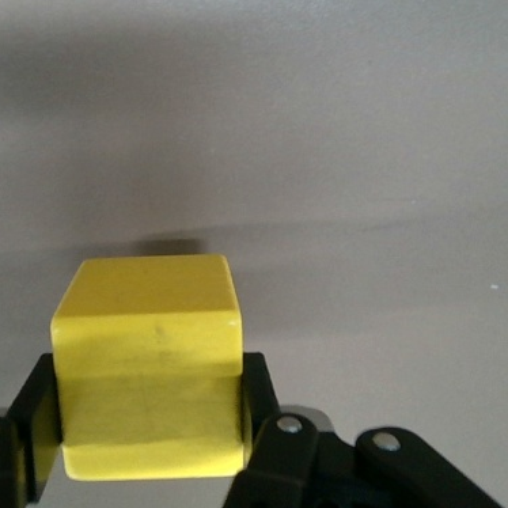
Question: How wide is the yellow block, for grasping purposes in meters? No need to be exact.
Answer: About 0.05 m

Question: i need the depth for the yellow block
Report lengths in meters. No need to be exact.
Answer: About 0.14 m

